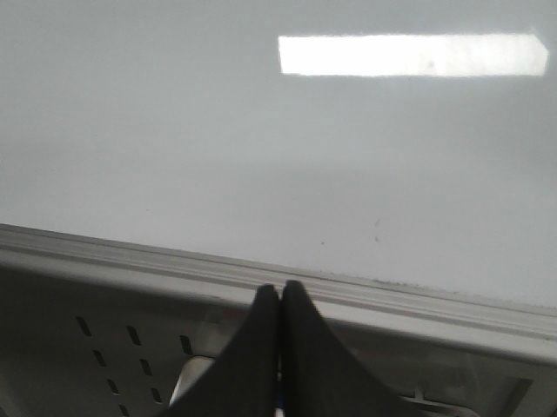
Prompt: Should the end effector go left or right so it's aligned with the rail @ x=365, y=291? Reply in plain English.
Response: Going by the photo, right.

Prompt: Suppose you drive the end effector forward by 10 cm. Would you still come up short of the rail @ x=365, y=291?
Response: No.

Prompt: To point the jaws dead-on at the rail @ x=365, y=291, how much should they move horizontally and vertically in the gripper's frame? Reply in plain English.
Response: Move the gripper 3.9 cm to the right and 3.9 cm down.

